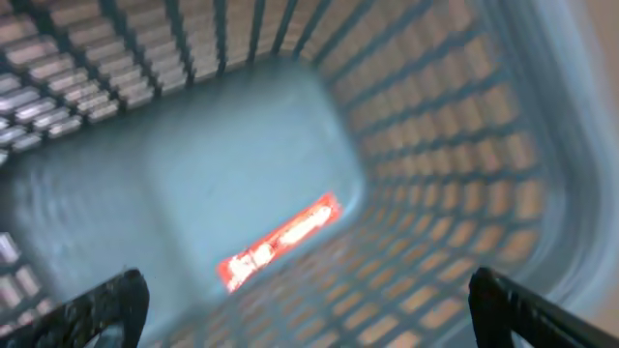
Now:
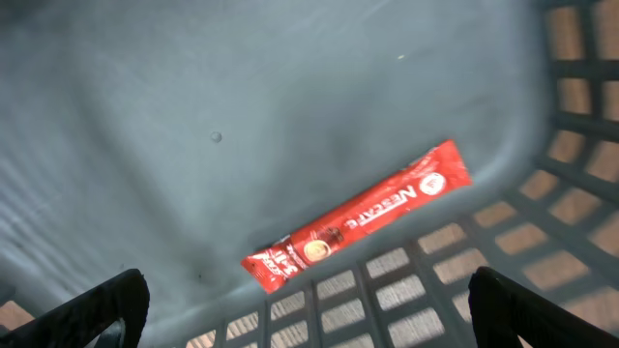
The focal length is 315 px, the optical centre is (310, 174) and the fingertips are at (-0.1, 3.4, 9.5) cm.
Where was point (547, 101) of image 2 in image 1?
[367, 174]
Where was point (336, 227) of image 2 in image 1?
[273, 241]
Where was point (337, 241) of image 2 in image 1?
[274, 249]
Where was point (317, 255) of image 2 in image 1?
[263, 259]
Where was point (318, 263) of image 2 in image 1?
[264, 265]
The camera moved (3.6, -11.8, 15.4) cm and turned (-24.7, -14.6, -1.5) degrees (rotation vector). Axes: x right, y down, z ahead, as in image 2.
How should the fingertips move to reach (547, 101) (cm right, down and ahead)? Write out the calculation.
Match in image 1: (367, 174)
Lens distortion: small
Corrected for the turn = (367, 174) rotated by (24.7, 14.6, 1.5) degrees = (470, 25)
Shift in x = 470 - 547 = -77 px
Pixels from centre = 470 - 310 = 160 px
Depth = (focal length * move right - pixels from centre * move ahead) / shift = (315 * 3.6 - 160 * 15.4) / (-77) = (1134 - 2464) / (-77) = -1330 / (-77) = 17.3 cm
Right of the camera ≈ 13.2 cm
Down from the camera ≈ -4.1 cm
Offset = (right, down, depth) - fingertips = (13.2, -4.1, 17.3) - (-0.1, 3.4, 9.5) = (13.3, -7.5, 7.8) cm
Would closing now pinch that exact spot? no
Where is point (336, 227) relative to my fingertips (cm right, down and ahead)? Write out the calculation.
Match in image 1: (273, 241)
Lens distortion: small
Corrected for the turn = (273, 241) rotated by (24.7, 14.6, 1.5) degrees = (355, 102)
Shift in y = 102 - 227 = -125 px
Pixels from centre = 102 - 174 = -72 px
Depth = (focal length * move down - pixels from centre * move ahead) / shift = (315 * (-11.8) - (-72) * 15.4) / (-125) = (-3717 - (-1108.8)) / (-125) = -2608.2 / (-125) = 20.9 cm
Right of the camera = (x - centre x) * depth / focal length = (336 - 310) * 20.9 / 315 = 1.7 cm
Down from the camera = (y - centre y) * depth / focal length = (227 - 174) * 20.9 / 315 = 3.5 cm
Offset = (right, down, depth) - fingertips = (1.7, 3.5, 20.9) - (-0.1, 3.4, 9.5) = (1.8, 0.1, 11.4) cm
Would closing now pinch that exact spot? no
